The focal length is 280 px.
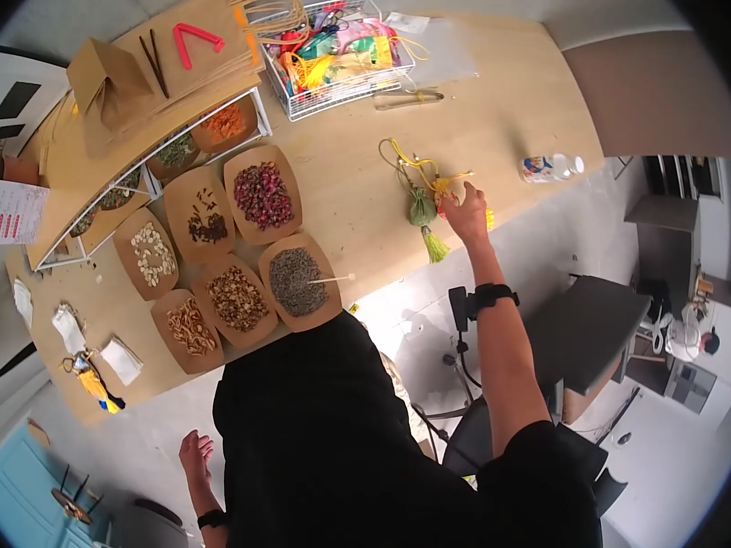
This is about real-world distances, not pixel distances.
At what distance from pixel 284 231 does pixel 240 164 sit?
15.4 centimetres

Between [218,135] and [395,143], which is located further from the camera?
[395,143]

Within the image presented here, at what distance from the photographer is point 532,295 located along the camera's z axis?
189.4cm

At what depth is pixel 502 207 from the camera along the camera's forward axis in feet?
1.99

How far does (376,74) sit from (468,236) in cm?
33.8

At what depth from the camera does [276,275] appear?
489 millimetres

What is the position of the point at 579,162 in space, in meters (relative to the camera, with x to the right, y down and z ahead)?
(0.464, -0.242, 0.438)

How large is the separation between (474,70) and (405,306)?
6.778ft

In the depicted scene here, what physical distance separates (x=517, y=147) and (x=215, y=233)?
739mm

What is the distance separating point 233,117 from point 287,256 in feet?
0.95

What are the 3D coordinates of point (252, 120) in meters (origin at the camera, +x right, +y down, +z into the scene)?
(-0.204, -0.287, 0.433)

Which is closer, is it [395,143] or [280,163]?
[280,163]

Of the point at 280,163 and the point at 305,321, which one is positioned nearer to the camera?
the point at 280,163

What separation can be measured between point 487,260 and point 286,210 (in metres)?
0.35

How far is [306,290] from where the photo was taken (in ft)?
1.69

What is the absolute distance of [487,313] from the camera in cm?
37.1

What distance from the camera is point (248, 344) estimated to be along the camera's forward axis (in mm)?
488

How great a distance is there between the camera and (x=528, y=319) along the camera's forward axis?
1.96 metres

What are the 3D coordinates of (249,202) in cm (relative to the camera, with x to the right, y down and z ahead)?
(-20.5, -12.8, 45.9)

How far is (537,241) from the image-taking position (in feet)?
5.80

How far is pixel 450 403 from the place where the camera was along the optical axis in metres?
1.70
